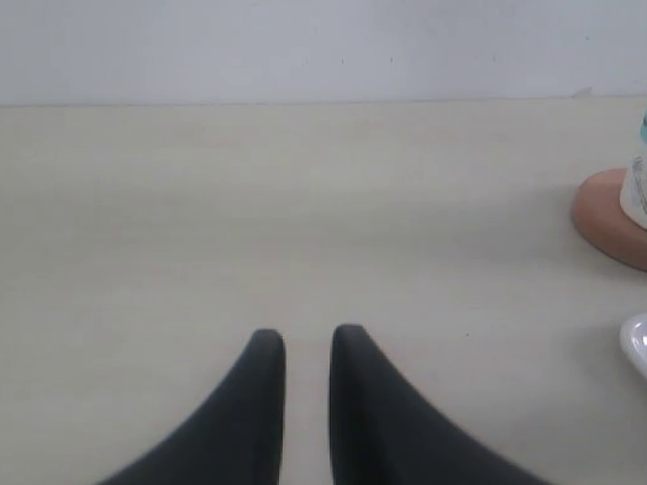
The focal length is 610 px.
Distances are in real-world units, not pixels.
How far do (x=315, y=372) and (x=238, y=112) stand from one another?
1.222 ft

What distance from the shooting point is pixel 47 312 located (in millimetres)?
374

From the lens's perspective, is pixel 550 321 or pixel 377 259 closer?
pixel 550 321

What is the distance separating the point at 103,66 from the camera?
614 mm

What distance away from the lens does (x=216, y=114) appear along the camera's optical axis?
0.634 m

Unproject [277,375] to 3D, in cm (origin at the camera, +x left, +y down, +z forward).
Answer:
(0.7, 2.1, 9.7)

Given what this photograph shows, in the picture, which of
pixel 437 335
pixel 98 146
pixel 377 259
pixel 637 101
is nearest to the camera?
pixel 437 335

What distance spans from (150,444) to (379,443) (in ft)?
0.838

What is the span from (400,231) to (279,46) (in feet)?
0.897

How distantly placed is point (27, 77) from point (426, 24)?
16.16 inches

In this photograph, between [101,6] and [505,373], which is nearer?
[505,373]

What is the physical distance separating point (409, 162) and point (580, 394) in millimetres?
277

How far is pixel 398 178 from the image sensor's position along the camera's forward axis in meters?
0.529

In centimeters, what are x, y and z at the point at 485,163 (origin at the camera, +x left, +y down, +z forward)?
(-14.7, -7.2, 55.8)

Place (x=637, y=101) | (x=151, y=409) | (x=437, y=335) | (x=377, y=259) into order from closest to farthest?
(x=151, y=409) < (x=437, y=335) < (x=377, y=259) < (x=637, y=101)

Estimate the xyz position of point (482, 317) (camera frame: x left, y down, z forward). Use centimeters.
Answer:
(-9.9, 4.7, 38.4)

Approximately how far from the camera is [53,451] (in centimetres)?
29.5

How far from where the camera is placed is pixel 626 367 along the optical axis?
0.353 meters

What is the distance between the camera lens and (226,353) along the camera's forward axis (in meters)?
0.351

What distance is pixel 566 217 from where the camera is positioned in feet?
1.585

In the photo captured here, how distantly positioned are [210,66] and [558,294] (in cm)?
41.1

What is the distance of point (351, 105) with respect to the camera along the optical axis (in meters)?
0.662
